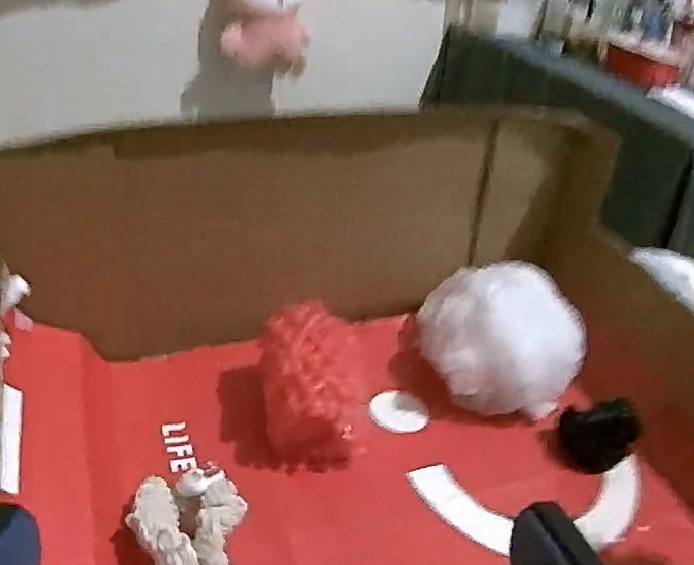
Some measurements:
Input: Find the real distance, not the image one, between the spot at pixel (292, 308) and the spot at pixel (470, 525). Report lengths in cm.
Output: 13.4 cm.
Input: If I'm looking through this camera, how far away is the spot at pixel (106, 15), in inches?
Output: 38.8 in.
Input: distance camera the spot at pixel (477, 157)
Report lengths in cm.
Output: 36.0 cm.
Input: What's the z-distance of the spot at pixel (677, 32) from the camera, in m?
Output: 1.140 m.
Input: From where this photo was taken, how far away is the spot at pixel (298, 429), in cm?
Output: 27.4 cm.
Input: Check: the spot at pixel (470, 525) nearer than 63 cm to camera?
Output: Yes.
